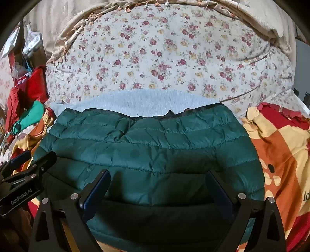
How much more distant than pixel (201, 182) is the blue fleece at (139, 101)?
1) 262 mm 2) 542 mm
1
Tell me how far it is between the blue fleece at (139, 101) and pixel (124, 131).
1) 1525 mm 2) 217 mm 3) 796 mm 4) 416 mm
2
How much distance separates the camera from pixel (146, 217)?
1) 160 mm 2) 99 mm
2
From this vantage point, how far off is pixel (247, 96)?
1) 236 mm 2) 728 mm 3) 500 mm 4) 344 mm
4
